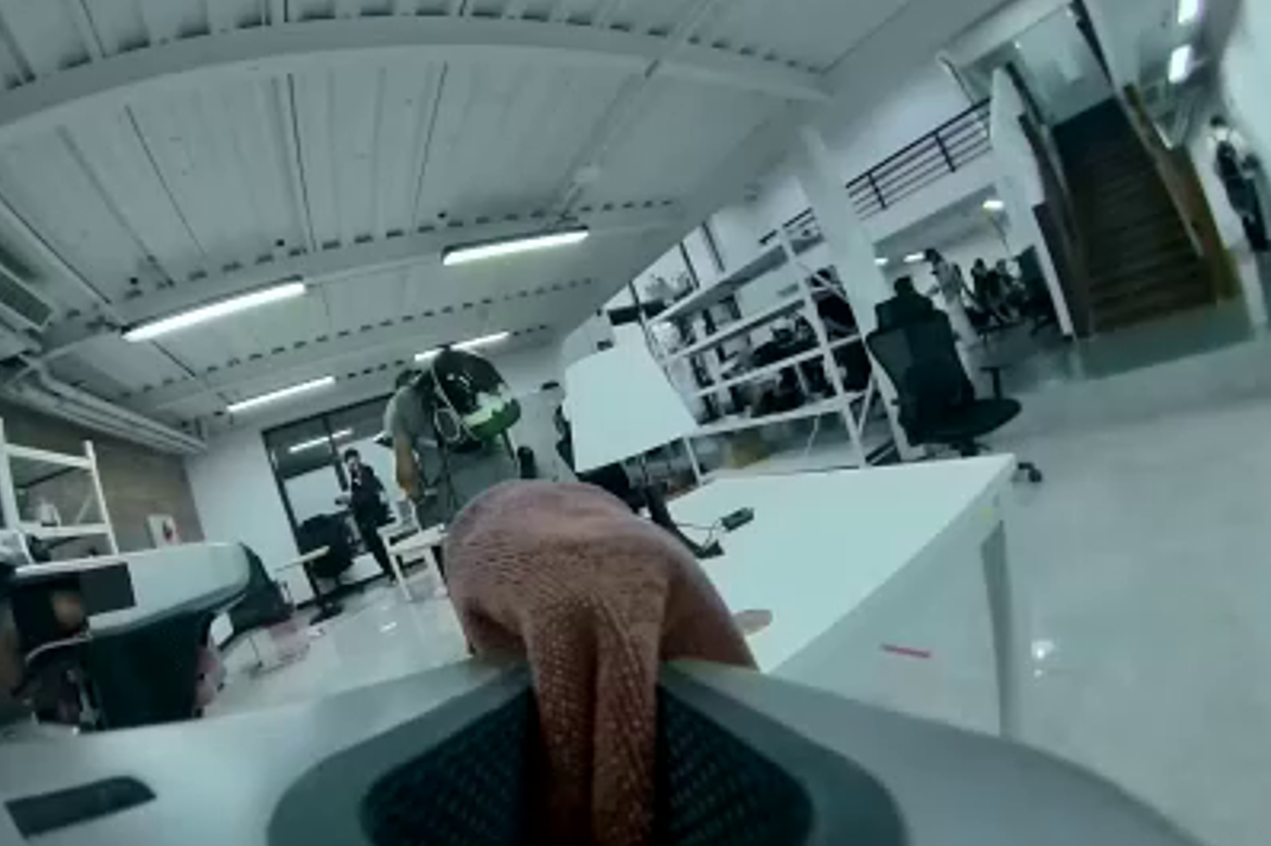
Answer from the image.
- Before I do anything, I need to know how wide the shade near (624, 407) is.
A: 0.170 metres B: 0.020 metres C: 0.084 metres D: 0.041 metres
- A
